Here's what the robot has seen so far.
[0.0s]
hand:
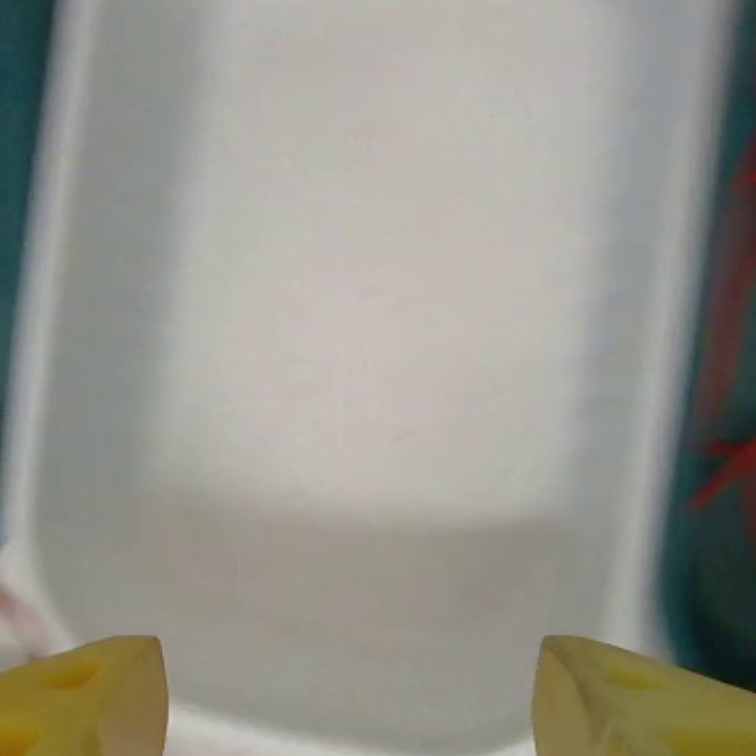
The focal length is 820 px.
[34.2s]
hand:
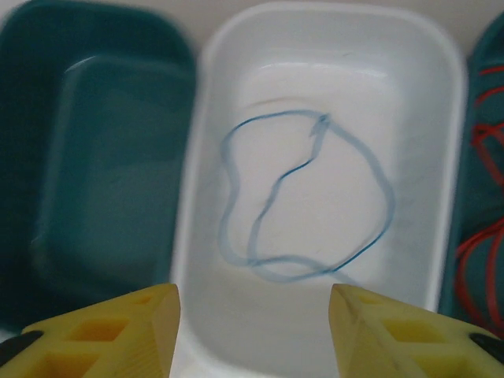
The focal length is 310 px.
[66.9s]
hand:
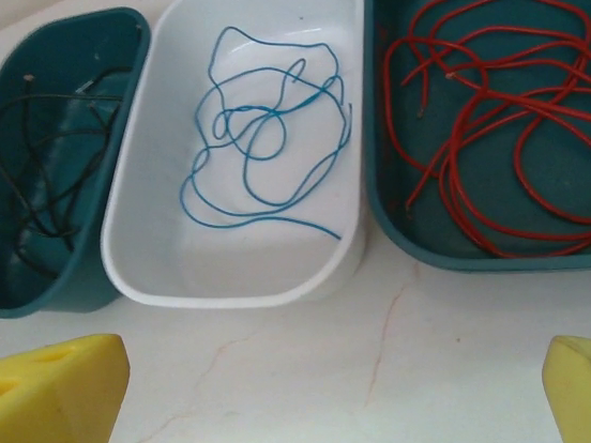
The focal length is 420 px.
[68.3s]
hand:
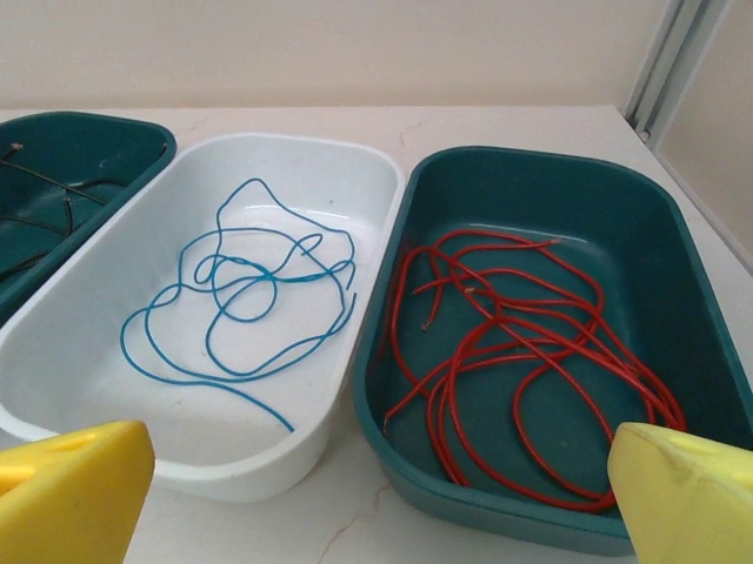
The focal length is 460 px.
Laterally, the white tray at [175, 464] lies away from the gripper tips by 7.5 centimeters to the left.
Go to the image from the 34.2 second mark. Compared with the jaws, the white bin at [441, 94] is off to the right.
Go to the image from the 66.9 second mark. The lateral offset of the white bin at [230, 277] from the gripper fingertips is 7.1 centimeters to the left.
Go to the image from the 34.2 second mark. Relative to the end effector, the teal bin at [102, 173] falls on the left.
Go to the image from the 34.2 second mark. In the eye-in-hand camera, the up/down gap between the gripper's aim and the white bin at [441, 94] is 3.8 centimeters up.
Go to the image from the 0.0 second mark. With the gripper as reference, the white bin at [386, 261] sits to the right.
